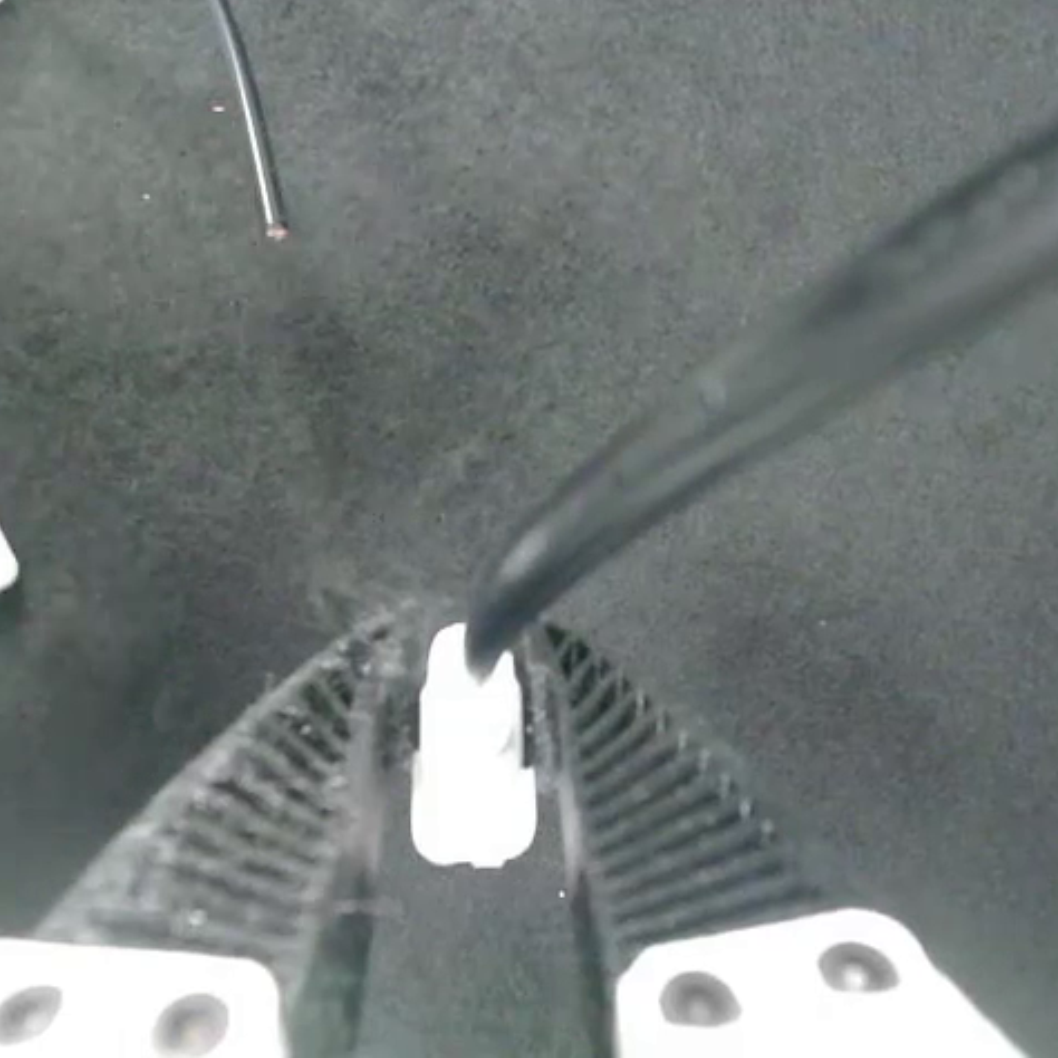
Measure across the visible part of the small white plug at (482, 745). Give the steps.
Physical size: about 1.2 cm
Edge pixels: (418, 745), (523, 745)
Size in the image = 523 - 418 = 105 px
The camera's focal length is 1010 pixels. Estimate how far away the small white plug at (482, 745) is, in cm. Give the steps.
Depth = focal length * physical size / size in the image = 1010 * 1.2 / 105 = 11.5 cm
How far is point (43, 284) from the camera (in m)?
0.207
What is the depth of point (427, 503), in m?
0.215
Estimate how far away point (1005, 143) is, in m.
0.236
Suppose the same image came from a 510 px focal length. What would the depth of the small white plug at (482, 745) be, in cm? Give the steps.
Depth = focal length * physical size / size in the image = 510 * 1.2 / 105 = 5.8 cm
